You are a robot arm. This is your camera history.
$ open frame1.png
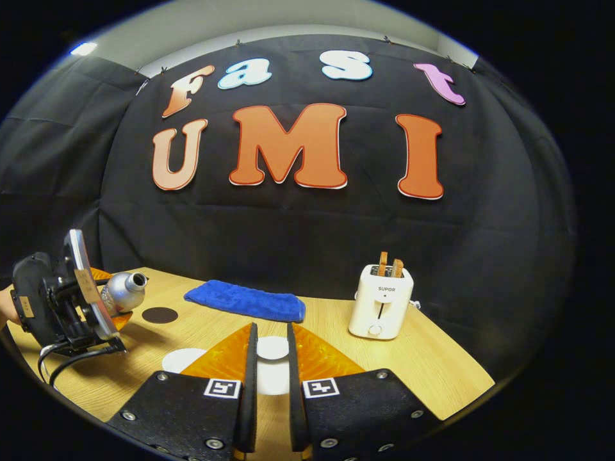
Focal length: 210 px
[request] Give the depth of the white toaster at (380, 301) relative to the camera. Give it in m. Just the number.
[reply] 0.365
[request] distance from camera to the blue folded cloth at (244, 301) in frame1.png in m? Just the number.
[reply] 0.527
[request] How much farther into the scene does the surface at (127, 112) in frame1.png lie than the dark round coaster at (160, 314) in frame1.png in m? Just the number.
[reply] 0.321
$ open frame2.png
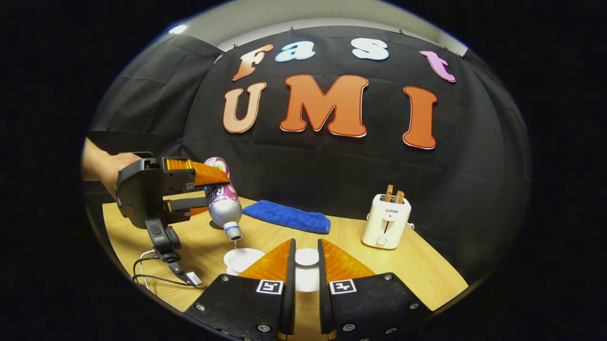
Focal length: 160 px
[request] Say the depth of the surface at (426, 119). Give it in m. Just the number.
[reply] 0.400
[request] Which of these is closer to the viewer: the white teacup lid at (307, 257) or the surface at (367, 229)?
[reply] white teacup lid at (307, 257)
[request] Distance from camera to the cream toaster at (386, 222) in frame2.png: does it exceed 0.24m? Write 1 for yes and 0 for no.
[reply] 1
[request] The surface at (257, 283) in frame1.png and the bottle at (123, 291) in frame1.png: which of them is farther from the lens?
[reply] surface at (257, 283) in frame1.png
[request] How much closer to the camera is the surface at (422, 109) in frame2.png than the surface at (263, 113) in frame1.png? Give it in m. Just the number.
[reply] 0.191
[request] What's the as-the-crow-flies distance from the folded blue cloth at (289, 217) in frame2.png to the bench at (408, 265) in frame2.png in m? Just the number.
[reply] 0.458
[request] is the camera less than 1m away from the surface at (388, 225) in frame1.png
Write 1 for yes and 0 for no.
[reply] 1
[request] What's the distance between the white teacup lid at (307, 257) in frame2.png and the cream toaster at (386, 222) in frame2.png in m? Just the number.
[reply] 0.327
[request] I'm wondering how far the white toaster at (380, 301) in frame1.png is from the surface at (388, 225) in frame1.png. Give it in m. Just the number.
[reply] 0.266
